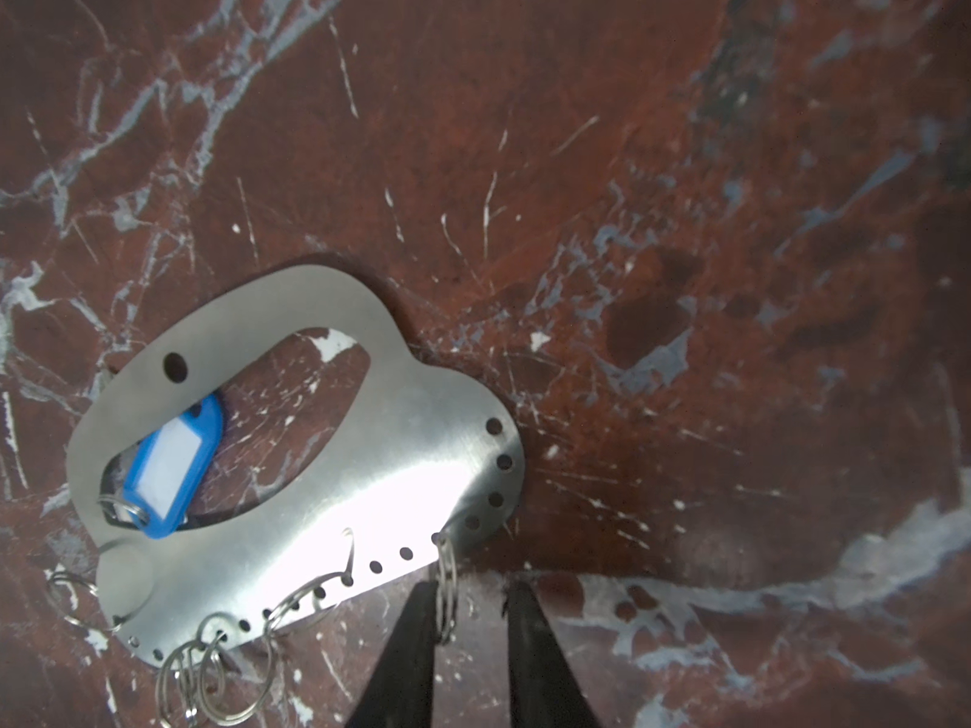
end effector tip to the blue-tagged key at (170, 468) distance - 9.3 cm
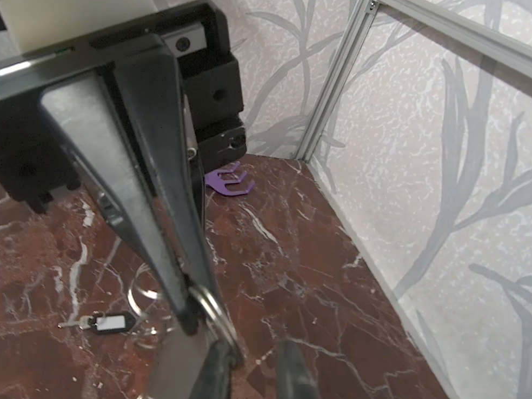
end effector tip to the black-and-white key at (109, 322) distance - 38.6 cm
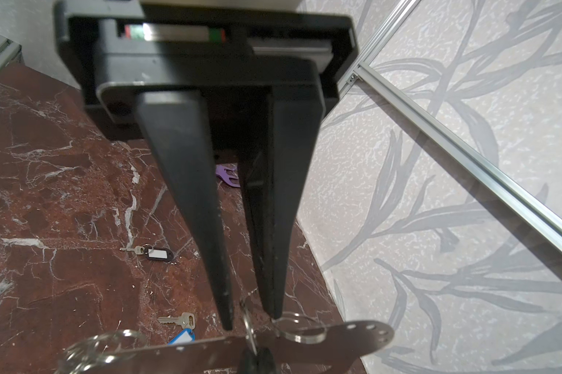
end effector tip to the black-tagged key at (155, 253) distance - 34.0 cm
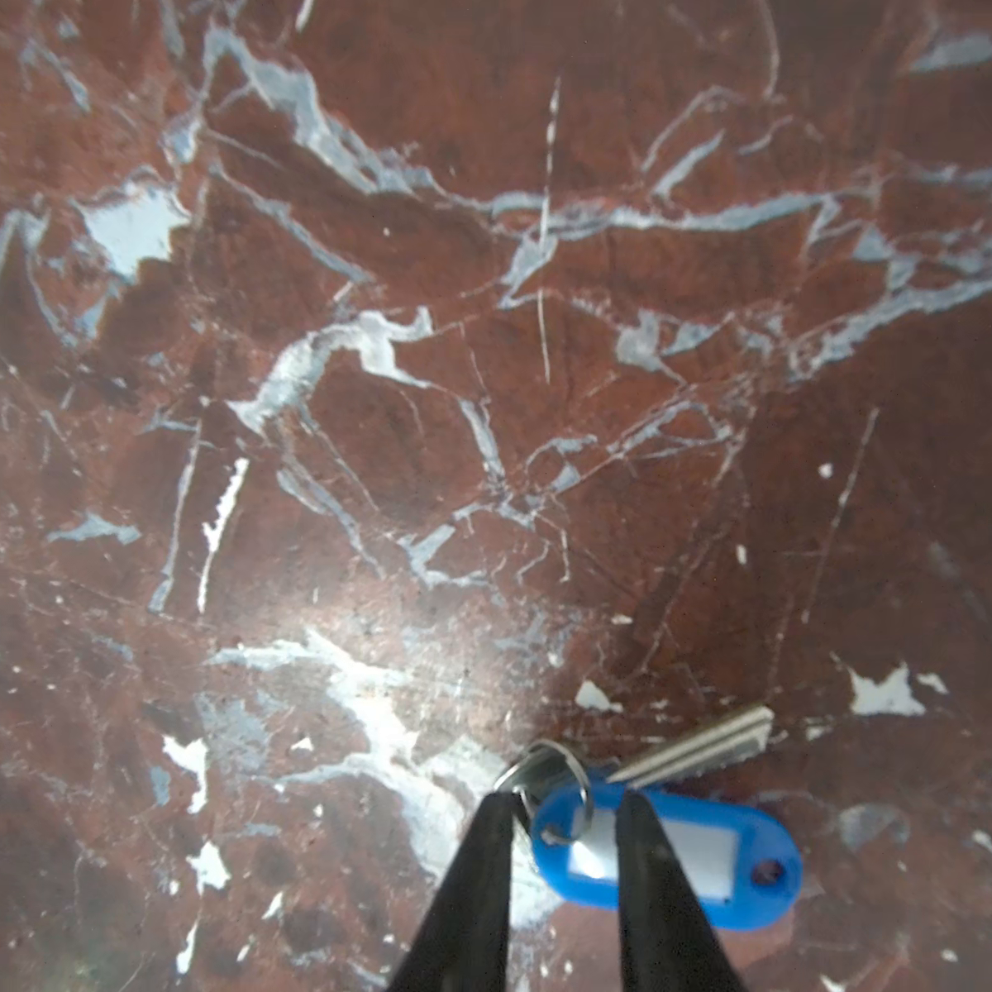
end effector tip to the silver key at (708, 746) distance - 3.0 cm
